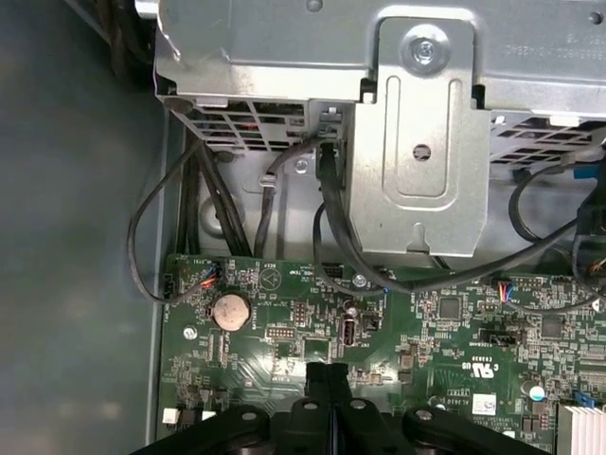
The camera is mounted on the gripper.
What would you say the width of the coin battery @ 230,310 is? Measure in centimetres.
2
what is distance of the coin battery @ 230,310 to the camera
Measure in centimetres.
21
